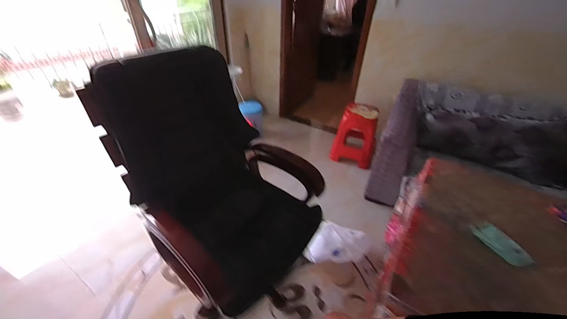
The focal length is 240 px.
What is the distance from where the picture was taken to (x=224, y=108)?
125.6 centimetres

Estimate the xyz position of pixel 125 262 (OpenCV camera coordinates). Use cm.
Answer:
(-97.6, 63.6, 147.7)

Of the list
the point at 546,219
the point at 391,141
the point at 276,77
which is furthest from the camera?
the point at 276,77

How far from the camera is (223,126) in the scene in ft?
4.231

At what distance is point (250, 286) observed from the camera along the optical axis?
1.282 metres

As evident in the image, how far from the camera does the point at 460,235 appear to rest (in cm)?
89.9

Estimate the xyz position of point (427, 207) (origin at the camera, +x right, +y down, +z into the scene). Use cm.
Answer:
(59.4, 20.0, 98.9)

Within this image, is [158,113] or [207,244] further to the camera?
[207,244]

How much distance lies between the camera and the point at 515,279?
77.3 centimetres

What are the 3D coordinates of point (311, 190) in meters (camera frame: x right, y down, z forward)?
(0.137, 0.151, 1.174)

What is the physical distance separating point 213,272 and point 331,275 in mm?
679

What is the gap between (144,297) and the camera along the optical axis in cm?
130.8

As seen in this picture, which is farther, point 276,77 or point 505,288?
point 276,77

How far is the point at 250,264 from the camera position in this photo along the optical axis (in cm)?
133.0

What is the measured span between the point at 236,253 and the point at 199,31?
1.965 meters

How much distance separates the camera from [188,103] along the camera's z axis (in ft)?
3.759

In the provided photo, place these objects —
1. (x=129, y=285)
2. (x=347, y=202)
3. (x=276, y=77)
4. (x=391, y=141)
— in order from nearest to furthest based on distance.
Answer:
(x=129, y=285), (x=391, y=141), (x=347, y=202), (x=276, y=77)

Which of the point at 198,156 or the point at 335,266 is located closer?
the point at 198,156

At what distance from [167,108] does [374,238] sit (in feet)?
5.825

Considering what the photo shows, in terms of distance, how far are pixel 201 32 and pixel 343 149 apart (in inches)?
67.18

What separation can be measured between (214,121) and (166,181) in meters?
0.381

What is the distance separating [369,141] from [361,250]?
0.980m

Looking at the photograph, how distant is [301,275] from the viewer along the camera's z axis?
1.435 metres
